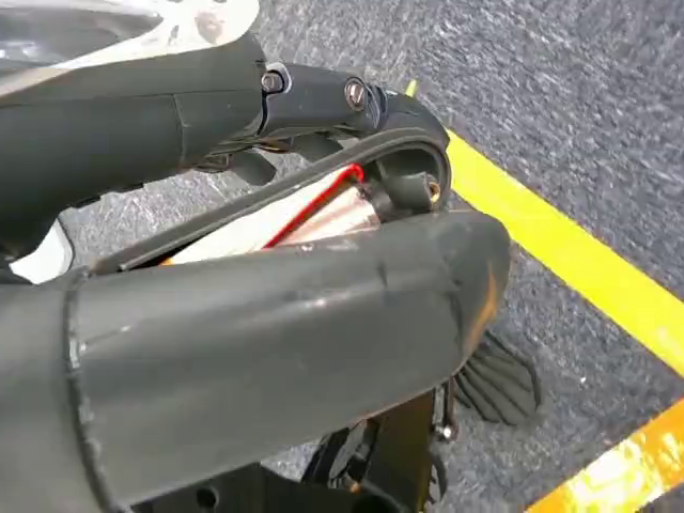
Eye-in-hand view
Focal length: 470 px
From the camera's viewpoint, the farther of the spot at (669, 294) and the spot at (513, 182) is the spot at (513, 182).
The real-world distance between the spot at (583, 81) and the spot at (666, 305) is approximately 303 mm.
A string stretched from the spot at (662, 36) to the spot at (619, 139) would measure 128 mm.
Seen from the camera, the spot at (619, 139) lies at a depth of 601 mm.
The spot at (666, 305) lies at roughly 570 mm from the camera.
